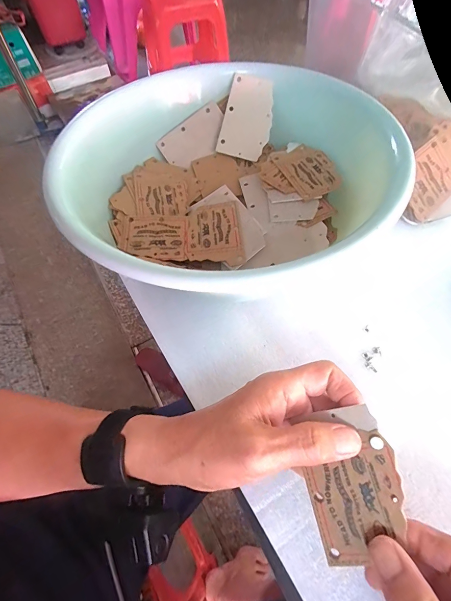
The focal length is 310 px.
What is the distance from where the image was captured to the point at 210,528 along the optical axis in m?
0.83

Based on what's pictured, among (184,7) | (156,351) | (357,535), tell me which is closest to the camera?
(357,535)

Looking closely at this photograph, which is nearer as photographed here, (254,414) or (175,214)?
(254,414)

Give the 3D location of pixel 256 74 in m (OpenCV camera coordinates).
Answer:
(0.034, -0.252, 0.349)

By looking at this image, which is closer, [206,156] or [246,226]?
[246,226]

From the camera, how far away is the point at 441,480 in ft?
0.74

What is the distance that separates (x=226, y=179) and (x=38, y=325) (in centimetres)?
104.2

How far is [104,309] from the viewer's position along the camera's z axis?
3.764ft

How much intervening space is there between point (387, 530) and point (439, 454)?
0.307 feet

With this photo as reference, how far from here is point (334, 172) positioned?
12.97 inches

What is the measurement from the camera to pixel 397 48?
0.41 m

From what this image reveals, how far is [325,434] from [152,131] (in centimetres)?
35.3

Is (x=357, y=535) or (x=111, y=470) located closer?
(x=357, y=535)

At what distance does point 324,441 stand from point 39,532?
11.83 inches

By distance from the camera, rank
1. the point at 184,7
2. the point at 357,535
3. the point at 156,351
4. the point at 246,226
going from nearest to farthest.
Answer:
the point at 357,535, the point at 246,226, the point at 156,351, the point at 184,7

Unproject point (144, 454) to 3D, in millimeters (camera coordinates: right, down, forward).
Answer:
(-53, 100, 205)

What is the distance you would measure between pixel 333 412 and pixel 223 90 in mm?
364

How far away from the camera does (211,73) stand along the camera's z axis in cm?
35.0

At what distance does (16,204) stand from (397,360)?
5.417ft

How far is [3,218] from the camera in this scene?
4.480 ft

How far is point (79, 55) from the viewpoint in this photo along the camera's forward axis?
1.64 meters

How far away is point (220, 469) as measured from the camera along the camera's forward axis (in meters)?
0.18

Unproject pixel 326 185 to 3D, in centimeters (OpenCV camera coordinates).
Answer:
(10.3, -11.7, 32.0)
